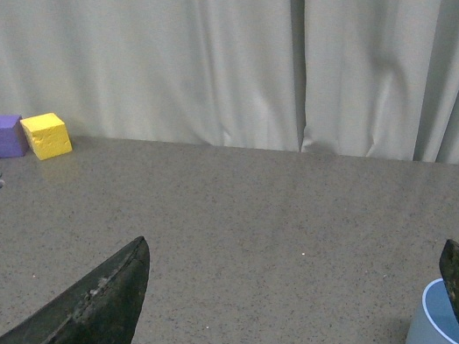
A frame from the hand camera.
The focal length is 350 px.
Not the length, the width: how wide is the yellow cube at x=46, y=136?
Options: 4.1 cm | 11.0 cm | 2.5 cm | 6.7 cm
6.7 cm
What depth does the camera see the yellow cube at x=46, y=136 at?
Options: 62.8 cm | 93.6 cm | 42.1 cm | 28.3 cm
62.8 cm
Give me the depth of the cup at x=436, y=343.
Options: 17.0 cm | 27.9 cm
27.9 cm
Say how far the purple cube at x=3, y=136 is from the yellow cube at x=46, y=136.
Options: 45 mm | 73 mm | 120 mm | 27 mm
73 mm
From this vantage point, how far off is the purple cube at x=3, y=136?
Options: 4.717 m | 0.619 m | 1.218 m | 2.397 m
0.619 m
